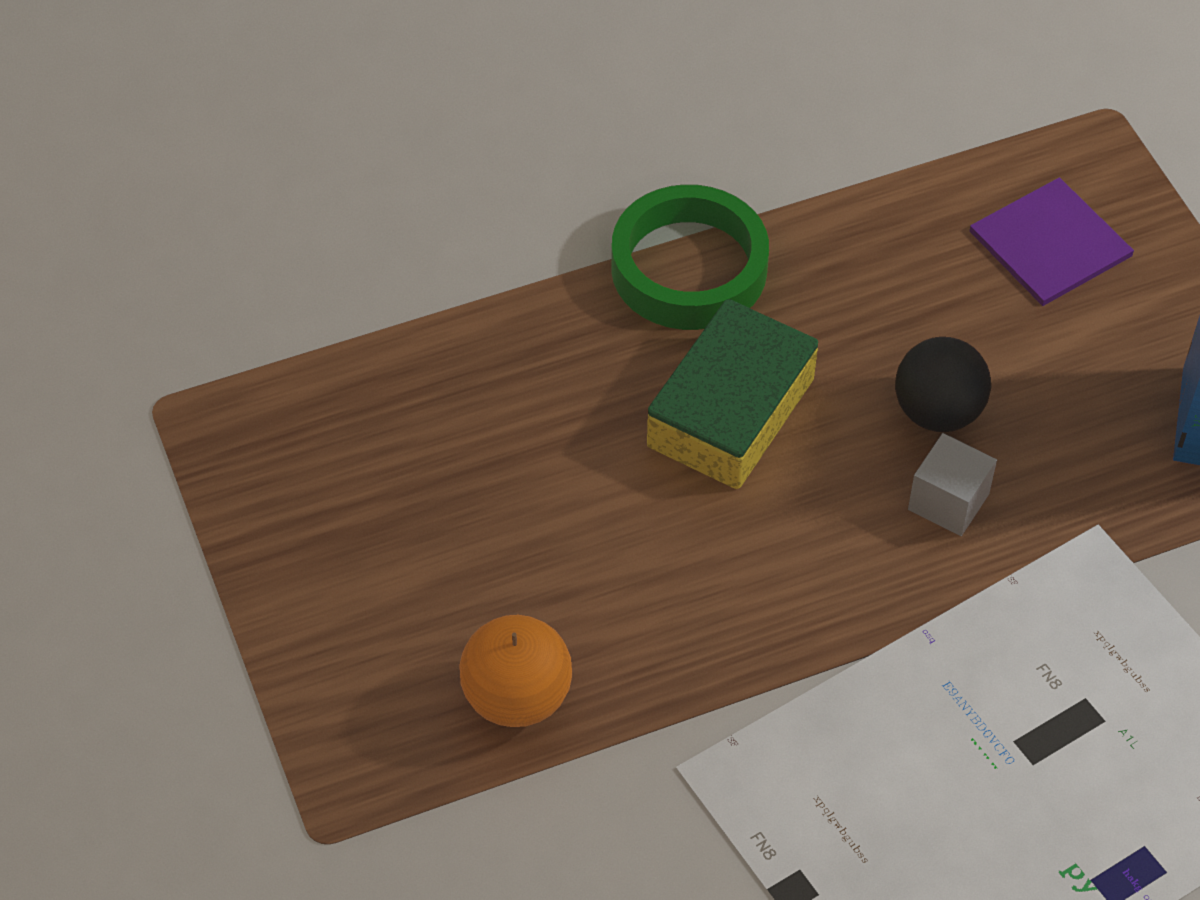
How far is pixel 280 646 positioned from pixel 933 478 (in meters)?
0.385

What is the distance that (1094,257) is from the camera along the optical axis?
162.2 centimetres

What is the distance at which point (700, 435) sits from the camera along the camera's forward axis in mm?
1501

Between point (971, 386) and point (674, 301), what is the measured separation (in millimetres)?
191

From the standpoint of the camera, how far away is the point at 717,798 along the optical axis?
140.7 cm

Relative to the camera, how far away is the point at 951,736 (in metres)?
1.430

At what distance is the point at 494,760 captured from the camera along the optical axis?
1.420 meters

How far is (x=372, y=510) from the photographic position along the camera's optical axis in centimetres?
151.5

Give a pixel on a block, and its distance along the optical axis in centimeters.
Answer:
(952, 484), 148.5 centimeters

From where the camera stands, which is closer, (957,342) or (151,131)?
(957,342)

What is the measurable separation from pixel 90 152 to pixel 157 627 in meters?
0.368

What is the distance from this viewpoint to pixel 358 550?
1499mm

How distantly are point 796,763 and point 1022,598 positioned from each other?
0.172 meters

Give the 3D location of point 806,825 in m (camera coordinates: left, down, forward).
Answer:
(-0.112, 0.203, 1.398)

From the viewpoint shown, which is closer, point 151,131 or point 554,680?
point 554,680

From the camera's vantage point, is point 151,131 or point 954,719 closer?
point 954,719

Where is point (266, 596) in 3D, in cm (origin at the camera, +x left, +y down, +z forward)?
(19.1, 8.4, 148.1)

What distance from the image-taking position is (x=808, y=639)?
1466 millimetres
